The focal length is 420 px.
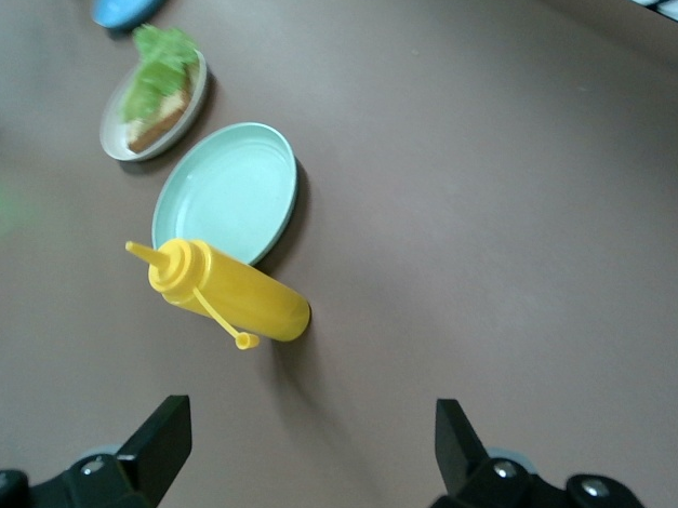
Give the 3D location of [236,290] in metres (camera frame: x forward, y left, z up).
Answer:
(0.298, 0.073, -0.026)

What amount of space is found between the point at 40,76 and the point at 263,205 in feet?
2.546

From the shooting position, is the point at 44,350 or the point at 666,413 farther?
the point at 44,350

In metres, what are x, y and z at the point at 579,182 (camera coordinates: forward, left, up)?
(0.323, -0.188, 0.056)

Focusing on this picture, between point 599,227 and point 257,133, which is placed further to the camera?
point 257,133

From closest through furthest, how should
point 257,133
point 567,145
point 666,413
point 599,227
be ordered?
point 666,413
point 599,227
point 567,145
point 257,133

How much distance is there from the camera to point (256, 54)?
57.7cm

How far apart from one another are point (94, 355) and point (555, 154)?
1.769 ft

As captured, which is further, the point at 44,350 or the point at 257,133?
the point at 44,350

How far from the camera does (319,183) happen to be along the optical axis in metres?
0.441

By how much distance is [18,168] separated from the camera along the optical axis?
0.777 meters

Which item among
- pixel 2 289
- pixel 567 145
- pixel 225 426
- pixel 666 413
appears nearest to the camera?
pixel 666 413

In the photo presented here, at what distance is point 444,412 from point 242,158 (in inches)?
16.90

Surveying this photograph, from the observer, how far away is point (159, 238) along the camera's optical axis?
1.614ft

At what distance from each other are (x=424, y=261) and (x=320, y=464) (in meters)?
0.186

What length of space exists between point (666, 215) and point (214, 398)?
15.92 inches

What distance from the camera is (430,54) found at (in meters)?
0.438

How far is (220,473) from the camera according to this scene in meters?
0.371

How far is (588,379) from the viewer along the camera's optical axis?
0.900 feet

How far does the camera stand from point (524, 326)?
0.996 feet

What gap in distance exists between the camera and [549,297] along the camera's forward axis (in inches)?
11.93

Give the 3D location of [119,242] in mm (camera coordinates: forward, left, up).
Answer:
(562, 294, 15)

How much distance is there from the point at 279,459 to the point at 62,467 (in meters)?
0.283
